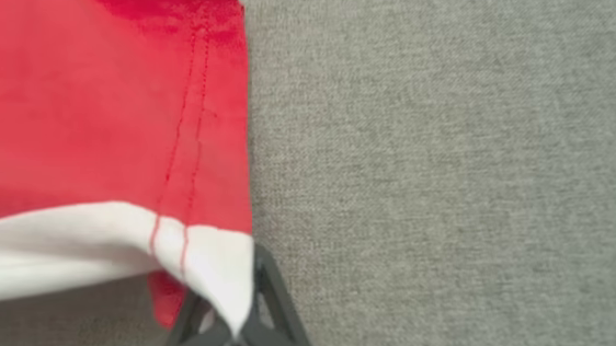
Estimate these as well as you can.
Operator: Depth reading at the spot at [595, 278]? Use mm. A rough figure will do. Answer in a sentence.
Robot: In this image, the depth of the spot at [595, 278] is roughly 122 millimeters.
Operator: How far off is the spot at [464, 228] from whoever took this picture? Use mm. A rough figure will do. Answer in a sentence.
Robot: From where the picture was taken, the spot at [464, 228] is about 130 millimeters away.
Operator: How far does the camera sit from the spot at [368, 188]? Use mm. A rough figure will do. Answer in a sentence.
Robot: From the lens, the spot at [368, 188] is about 138 millimeters away.
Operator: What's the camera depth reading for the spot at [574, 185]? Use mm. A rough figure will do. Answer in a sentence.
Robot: In this image, the depth of the spot at [574, 185] is roughly 135 millimeters.
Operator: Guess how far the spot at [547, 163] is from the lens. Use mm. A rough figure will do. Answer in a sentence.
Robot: In camera coordinates, the spot at [547, 163] has a depth of 140 millimeters.
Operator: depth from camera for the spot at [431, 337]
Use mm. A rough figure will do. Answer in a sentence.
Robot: The scene depth at the spot at [431, 337] is 116 millimeters.
